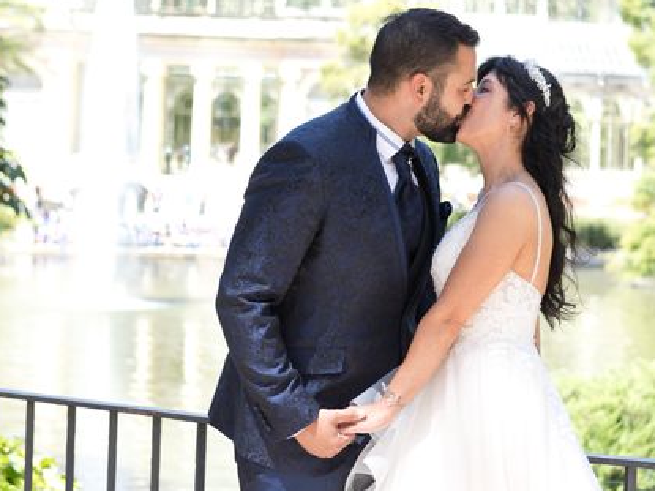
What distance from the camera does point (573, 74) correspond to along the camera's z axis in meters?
55.7

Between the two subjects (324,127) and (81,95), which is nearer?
(324,127)

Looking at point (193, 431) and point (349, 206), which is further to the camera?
point (193, 431)

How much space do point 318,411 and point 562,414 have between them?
0.64 metres

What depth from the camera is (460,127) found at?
3.55 meters

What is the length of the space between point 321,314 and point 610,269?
112ft

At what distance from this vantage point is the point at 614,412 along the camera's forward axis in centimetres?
907

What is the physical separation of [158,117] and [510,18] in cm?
1374

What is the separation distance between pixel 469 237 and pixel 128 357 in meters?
15.6

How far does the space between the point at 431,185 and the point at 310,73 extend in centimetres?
5595

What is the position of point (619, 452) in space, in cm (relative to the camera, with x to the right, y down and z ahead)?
(161, 114, 888)

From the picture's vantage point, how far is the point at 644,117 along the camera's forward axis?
39525 millimetres

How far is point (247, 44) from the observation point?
59901mm

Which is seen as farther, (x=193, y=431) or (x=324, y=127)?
(x=193, y=431)

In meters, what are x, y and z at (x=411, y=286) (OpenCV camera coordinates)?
(0.19, 0.09, 3.62)

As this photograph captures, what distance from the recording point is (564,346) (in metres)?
21.1

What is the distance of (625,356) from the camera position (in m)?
20.4

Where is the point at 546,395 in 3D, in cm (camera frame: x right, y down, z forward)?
(50, 34, 366)

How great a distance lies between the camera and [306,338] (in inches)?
136

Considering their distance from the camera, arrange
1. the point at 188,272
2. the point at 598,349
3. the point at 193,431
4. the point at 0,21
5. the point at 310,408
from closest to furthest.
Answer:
the point at 310,408 → the point at 193,431 → the point at 598,349 → the point at 188,272 → the point at 0,21

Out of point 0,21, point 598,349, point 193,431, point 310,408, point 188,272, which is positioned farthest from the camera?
point 0,21

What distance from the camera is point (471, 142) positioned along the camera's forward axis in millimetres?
3573

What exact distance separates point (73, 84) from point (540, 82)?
187 ft
